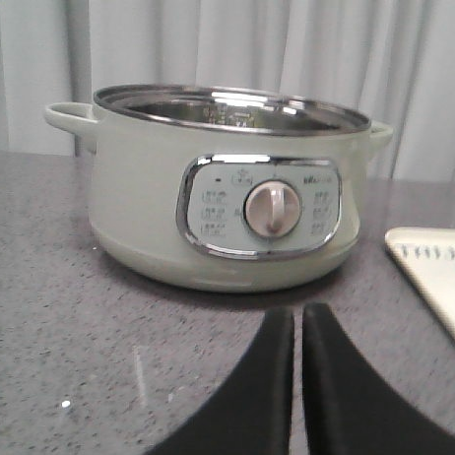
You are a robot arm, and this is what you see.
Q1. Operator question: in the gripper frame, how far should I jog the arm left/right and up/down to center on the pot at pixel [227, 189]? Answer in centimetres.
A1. 4.2 left; 3.3 down

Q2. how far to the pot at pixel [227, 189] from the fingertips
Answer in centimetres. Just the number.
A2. 21.8

